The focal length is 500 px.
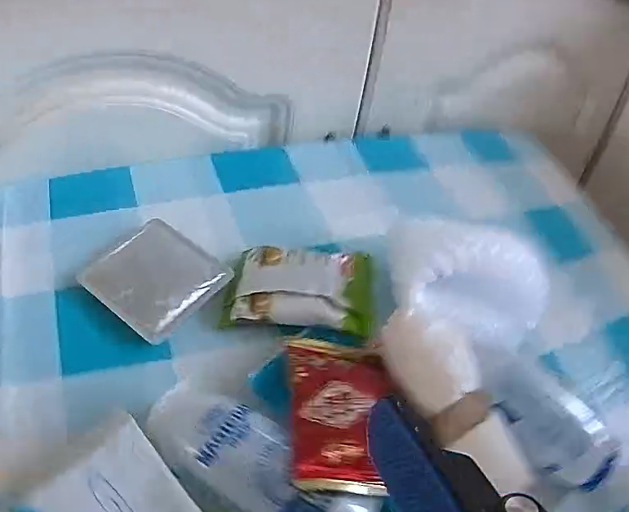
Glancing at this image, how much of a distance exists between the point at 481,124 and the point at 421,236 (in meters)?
0.268

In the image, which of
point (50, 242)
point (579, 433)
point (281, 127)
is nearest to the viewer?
point (579, 433)

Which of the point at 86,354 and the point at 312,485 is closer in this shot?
the point at 312,485

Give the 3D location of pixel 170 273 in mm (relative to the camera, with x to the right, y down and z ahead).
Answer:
(-77, 10, 261)

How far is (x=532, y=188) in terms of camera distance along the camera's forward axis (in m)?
0.409

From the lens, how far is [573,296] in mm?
333

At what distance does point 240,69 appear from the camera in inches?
12.51

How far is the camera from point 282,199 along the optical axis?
0.331m

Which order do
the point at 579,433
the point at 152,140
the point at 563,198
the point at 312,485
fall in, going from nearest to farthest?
the point at 312,485 < the point at 579,433 < the point at 152,140 < the point at 563,198

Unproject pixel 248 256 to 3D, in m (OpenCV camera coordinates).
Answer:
(-0.037, 0.000, 0.278)

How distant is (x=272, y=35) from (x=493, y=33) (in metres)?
0.206

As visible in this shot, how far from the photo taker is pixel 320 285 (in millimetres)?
255

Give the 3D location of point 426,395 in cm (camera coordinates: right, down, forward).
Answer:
(4.8, 5.6, 19.8)

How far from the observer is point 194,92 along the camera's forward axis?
31.5cm

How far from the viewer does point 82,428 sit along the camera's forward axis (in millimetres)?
202

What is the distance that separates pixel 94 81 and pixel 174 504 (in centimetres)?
24.7

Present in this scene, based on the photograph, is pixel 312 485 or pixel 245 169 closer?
pixel 312 485

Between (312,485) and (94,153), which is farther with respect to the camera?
(94,153)

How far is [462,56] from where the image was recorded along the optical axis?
39.2 cm

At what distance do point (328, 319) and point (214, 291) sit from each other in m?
0.063

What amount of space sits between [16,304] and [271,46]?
0.753 ft

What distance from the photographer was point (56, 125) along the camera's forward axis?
0.283m

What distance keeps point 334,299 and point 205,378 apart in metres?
0.075
